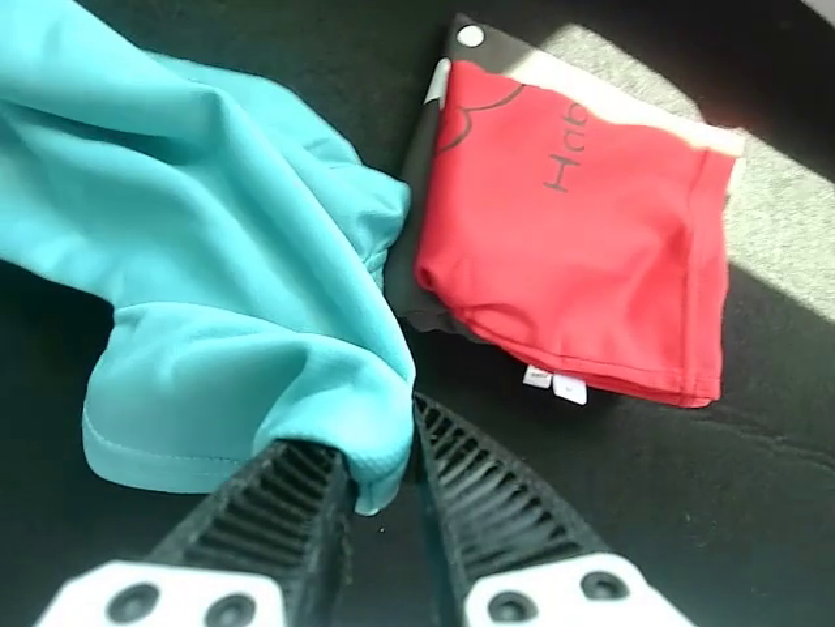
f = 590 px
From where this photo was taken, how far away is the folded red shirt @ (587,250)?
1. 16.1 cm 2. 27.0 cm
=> 2
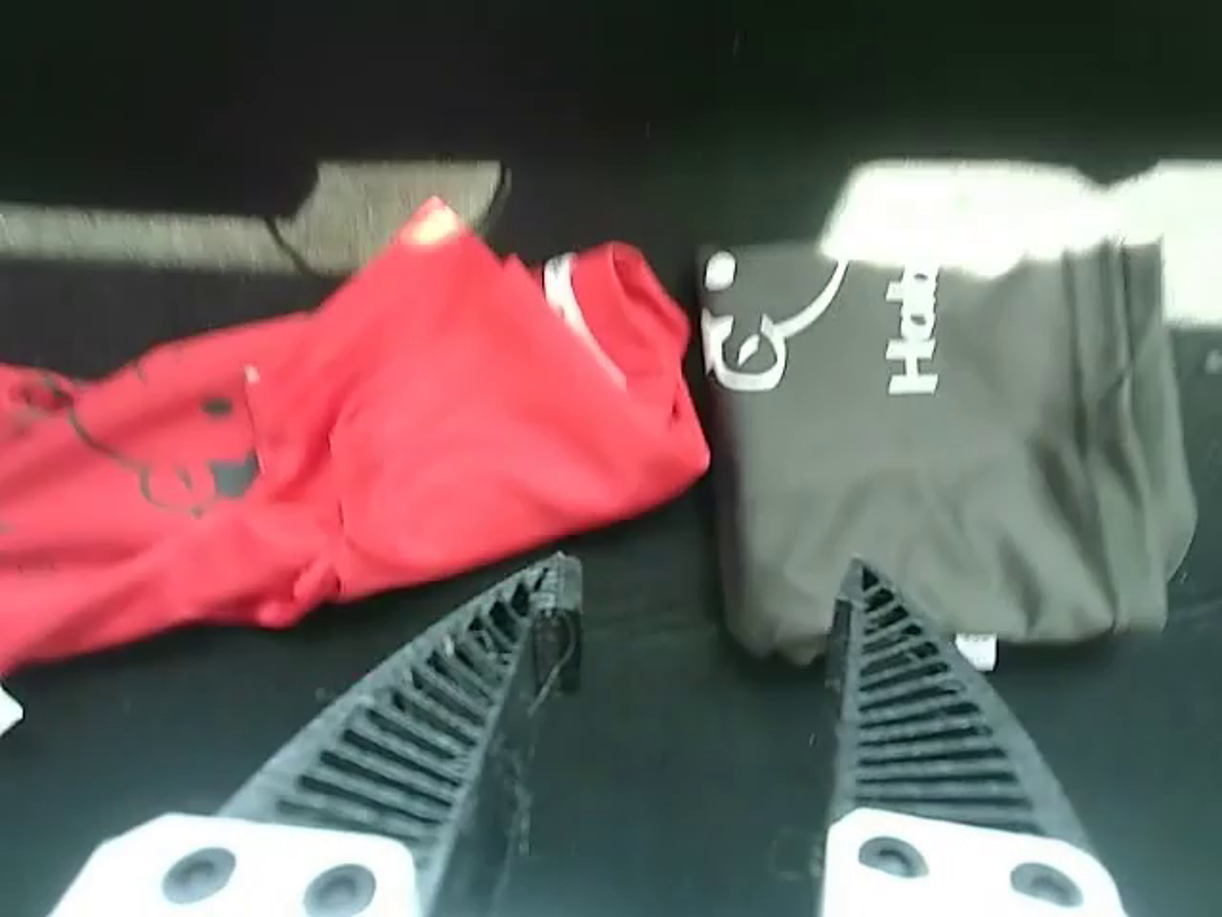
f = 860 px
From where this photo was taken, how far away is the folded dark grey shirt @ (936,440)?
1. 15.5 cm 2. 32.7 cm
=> 2
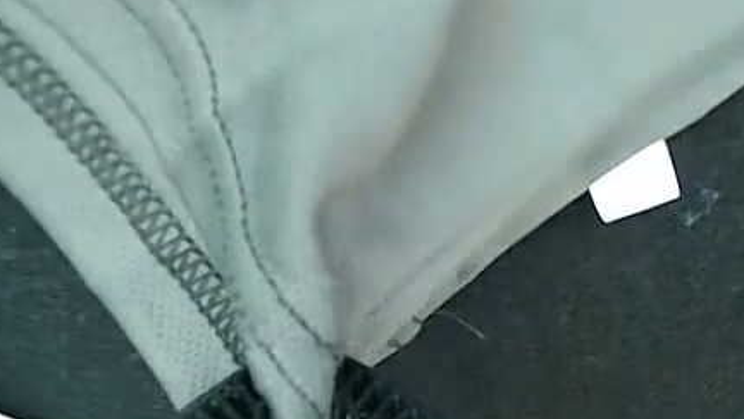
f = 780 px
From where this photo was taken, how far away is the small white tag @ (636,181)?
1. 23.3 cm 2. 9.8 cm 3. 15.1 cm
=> 3
